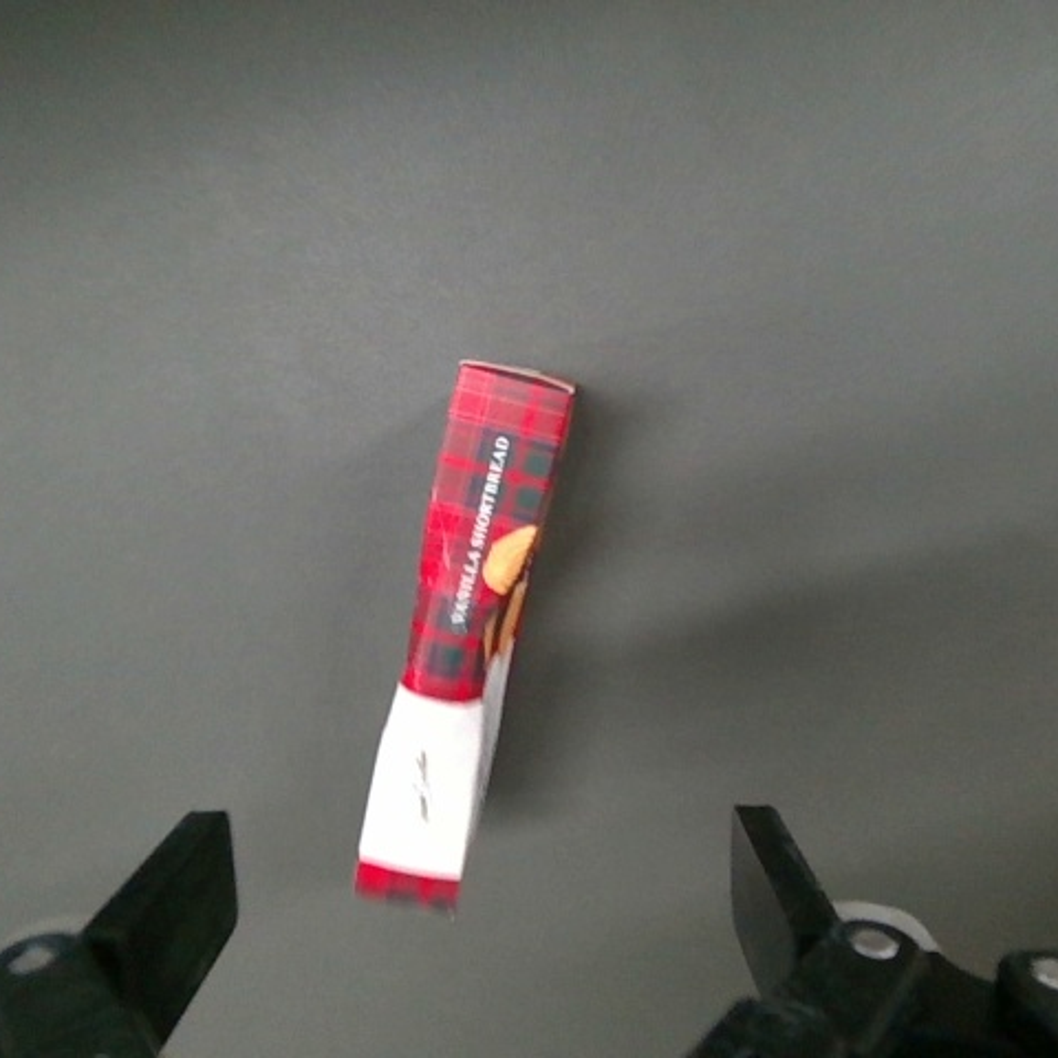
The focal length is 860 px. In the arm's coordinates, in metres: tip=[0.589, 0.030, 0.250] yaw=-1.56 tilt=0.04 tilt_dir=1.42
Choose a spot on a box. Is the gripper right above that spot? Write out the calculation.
Box: pixel (481, 607)
Where the gripper would land: (521, 607)
Error right in the picture ≈ -0.013 m
Error up in the picture ≈ 0.005 m
Picture right, in the arm's axes = (cos(yaw), sin(yaw)) = (cos(-1.56), sin(-1.56)) = (0.011, -1.000)
Picture up, in the arm's axes = (-sin(yaw), cos(yaw)) = (1.000, 0.011)
Move = error right × picture right + error up × picture up = -0.013 × (0.011, -1.000) + 0.005 × (1.000, 0.011) = (0.005, 0.013) m
Target = tip + move = (0.589, 0.030) + (0.005, 0.013) = (0.594, 0.043) m
Distance to move = √(0.005² + 0.013²) = 0.014 m
Lined up (within 0.02 m)? 0.014 < 0.02, so yes
